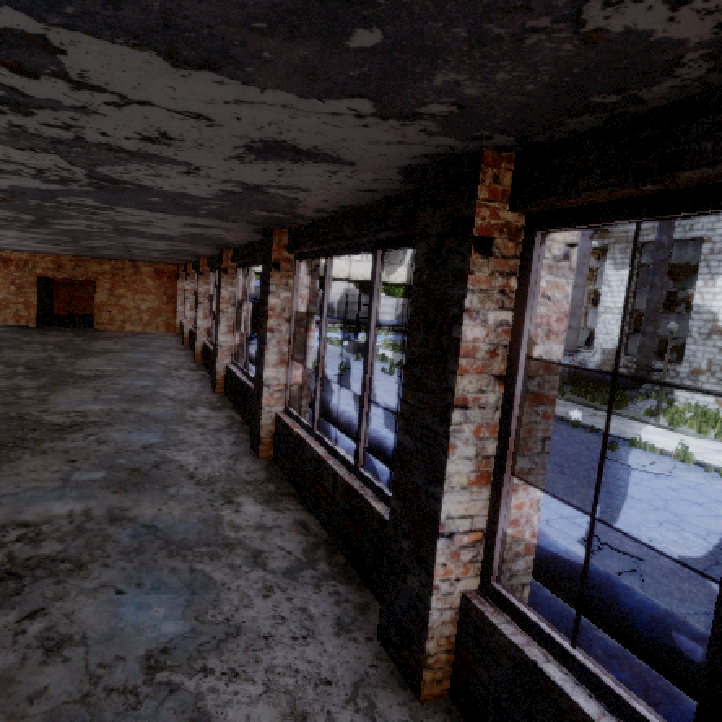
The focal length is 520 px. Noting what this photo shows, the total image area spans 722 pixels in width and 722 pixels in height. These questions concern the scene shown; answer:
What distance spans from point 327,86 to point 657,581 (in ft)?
26.5

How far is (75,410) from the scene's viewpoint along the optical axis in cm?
873

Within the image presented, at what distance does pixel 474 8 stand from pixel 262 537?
15.1 feet

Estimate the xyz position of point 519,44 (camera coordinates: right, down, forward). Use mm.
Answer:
(478, -982, 1687)

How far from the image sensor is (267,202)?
4836 millimetres

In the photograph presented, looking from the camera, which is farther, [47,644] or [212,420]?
[212,420]

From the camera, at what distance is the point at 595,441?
51.5 feet

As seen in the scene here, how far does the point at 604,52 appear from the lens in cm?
173

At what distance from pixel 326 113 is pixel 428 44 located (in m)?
0.77

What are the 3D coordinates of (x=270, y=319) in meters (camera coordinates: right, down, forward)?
(-1.28, -0.57, 7.03)

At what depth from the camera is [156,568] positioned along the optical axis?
421 cm

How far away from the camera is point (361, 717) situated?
119 inches

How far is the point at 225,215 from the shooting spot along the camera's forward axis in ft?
19.3

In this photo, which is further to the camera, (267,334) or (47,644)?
(267,334)

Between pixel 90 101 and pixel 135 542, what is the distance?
3.77 metres

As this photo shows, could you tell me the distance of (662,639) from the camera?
167 inches

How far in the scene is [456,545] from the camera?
123 inches

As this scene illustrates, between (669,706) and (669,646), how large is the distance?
2.97 ft

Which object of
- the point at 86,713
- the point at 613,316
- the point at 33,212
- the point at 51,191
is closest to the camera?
the point at 86,713

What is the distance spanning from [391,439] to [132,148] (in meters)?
6.47

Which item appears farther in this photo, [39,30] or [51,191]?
[51,191]

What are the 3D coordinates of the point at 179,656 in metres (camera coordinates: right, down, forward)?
(-1.19, 1.92, 3.26)

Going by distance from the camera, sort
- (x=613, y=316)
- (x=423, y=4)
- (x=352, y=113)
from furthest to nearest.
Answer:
(x=613, y=316) → (x=352, y=113) → (x=423, y=4)
